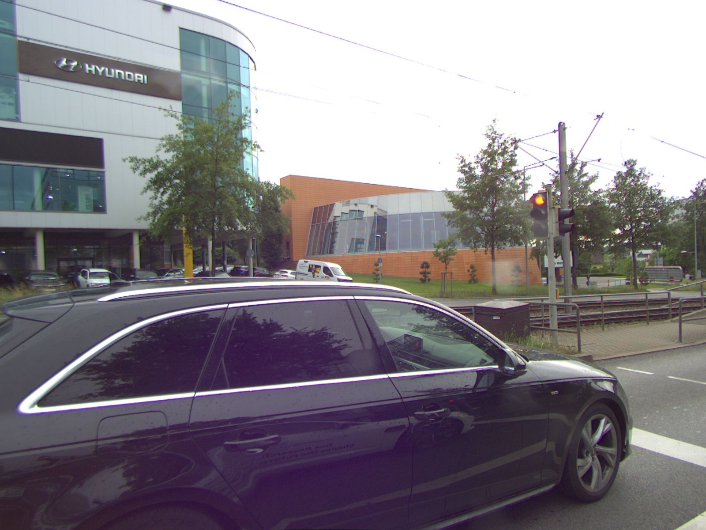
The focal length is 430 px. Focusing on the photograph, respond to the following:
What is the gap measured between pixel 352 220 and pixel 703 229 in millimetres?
50077

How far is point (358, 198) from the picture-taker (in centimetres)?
5789

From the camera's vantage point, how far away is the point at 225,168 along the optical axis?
22642 mm

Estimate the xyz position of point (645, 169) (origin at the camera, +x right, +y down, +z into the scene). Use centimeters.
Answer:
(3223, -1010, 4986)

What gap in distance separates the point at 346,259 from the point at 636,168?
34525 mm

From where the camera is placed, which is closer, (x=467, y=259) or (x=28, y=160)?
(x=28, y=160)

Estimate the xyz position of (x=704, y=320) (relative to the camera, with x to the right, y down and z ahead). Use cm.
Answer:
(1005, 153, 1301)

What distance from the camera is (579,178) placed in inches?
1675

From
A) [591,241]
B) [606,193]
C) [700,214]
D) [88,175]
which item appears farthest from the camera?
[700,214]

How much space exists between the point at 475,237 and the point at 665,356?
2963cm

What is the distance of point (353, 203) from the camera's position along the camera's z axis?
5865 centimetres

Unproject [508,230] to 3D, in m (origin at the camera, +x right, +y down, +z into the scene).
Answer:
(12.63, -2.70, 36.08)

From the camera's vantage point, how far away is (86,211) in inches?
1161

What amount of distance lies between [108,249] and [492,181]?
39.4 metres

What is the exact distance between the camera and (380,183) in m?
74.2

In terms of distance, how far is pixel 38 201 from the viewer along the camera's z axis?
27.9 metres

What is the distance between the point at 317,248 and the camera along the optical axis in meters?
65.5

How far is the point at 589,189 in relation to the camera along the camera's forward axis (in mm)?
43952

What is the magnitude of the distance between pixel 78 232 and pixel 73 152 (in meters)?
10.5

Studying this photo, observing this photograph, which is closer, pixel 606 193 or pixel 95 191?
pixel 95 191

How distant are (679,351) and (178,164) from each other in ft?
74.7

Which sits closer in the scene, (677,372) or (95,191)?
(677,372)

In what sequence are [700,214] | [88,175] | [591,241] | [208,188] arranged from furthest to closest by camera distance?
[700,214] → [591,241] → [88,175] → [208,188]
